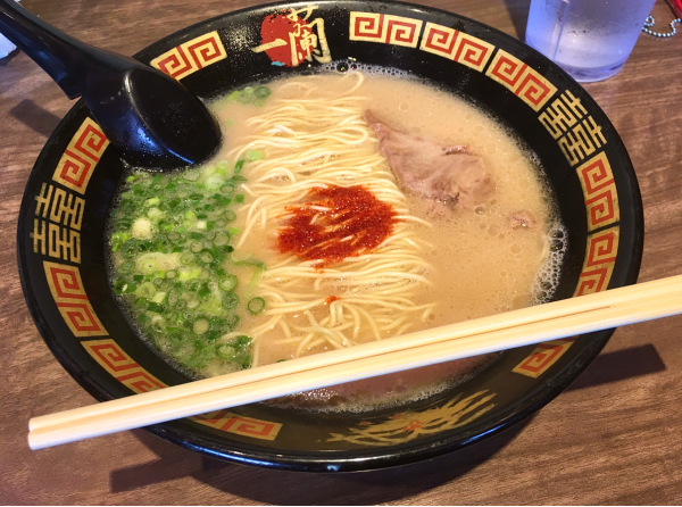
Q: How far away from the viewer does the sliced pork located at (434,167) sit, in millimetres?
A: It's about 215 millimetres away.
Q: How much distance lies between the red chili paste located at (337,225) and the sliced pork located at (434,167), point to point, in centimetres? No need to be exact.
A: Looks like 4 centimetres.
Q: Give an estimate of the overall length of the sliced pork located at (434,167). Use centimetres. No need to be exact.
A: I'd guess 5 centimetres.
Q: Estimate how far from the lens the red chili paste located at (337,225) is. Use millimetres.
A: About 202 millimetres from the camera.
